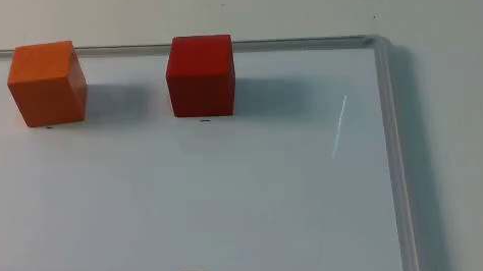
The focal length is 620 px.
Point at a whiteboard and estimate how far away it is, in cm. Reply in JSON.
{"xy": [53, 235], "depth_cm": 46.0}
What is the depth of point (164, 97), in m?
0.55
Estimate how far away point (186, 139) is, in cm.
51.1
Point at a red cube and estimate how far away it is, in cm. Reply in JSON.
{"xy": [200, 75], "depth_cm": 48.7}
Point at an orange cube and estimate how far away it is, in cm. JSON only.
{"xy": [46, 83], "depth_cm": 50.0}
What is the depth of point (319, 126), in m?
0.50
